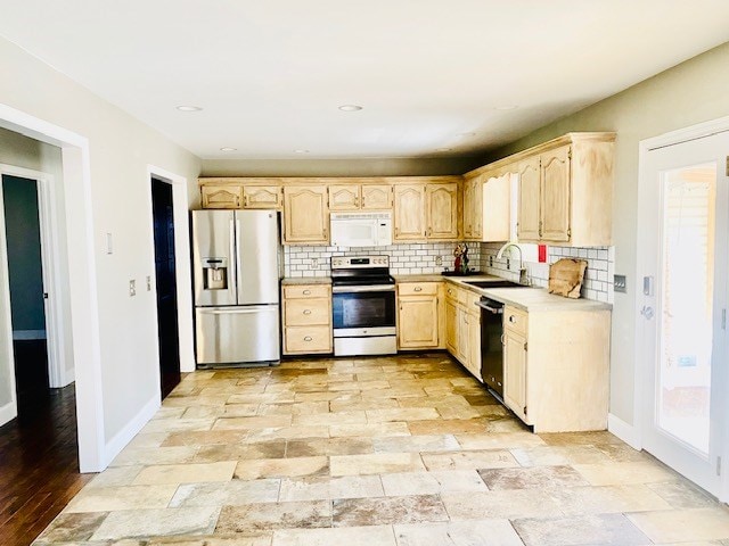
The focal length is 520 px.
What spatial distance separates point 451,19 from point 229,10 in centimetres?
94

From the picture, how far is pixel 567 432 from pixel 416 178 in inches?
136

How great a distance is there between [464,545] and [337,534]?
0.60 metres

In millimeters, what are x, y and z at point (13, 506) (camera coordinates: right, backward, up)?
(-1906, -2807, -1269)

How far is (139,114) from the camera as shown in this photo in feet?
12.7

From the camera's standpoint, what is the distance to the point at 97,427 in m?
3.23

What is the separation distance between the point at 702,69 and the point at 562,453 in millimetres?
2387

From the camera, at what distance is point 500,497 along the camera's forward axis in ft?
9.20

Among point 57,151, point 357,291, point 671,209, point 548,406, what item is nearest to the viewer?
point 671,209

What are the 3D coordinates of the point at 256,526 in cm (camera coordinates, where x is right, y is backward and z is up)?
(-54, -258, -126)

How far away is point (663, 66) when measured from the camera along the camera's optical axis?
2.95 m

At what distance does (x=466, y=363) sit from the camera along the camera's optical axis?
17.1 feet

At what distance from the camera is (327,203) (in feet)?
20.0

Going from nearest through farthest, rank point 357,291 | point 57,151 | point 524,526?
point 524,526
point 57,151
point 357,291

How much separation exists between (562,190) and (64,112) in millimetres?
3226

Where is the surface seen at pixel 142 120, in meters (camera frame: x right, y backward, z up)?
(-1.74, -4.05, 1.20)

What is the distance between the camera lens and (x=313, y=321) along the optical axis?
591cm

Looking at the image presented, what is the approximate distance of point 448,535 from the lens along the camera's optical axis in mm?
2461

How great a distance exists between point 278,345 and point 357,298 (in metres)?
1.02

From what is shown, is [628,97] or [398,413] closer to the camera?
[628,97]

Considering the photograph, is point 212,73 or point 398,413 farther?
point 398,413

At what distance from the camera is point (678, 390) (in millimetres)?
3105
